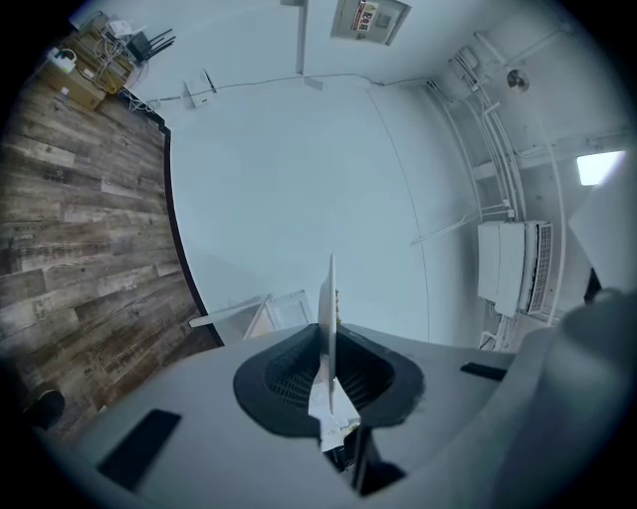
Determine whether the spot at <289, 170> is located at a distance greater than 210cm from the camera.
No.
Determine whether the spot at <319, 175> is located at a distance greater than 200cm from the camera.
No.
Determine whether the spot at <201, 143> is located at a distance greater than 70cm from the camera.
Yes.
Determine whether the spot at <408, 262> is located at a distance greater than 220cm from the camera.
No.
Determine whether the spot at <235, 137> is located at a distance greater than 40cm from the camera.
Yes.
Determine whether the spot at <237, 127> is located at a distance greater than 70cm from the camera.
Yes.
